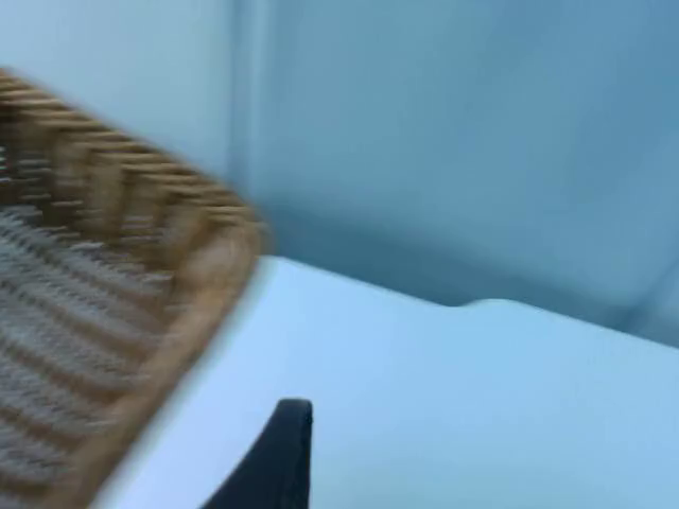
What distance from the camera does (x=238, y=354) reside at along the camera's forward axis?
524 millimetres

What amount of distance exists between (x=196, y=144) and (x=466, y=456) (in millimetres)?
388

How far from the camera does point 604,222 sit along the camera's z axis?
1.784ft

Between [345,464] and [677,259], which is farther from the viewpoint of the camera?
[677,259]

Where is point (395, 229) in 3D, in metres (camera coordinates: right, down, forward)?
(0.056, -0.043, 0.628)

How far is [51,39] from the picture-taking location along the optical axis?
2.026ft

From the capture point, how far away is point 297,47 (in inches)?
20.62

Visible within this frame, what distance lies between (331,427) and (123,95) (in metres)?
0.383

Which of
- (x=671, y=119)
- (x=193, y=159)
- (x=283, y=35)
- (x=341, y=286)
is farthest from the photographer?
(x=193, y=159)

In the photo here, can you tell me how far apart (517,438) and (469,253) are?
187 mm

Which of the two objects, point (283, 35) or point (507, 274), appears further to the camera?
point (507, 274)

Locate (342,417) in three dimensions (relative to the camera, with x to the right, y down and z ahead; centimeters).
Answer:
(0.3, 11.1, 49.7)

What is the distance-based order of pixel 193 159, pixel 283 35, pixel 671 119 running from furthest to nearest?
pixel 193 159 > pixel 283 35 > pixel 671 119

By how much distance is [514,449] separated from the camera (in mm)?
495

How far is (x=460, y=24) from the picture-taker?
0.467 metres

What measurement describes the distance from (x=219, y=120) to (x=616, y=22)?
34.7cm

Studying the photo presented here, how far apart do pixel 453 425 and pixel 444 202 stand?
0.200 meters

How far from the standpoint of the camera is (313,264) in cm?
70.5

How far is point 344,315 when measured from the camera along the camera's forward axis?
56.1cm

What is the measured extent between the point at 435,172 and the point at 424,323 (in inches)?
5.23

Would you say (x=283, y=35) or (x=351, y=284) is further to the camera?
(x=351, y=284)

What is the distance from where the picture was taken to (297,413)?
4.26 inches

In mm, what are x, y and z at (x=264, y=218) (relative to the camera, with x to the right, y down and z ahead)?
(-77, -57, 682)
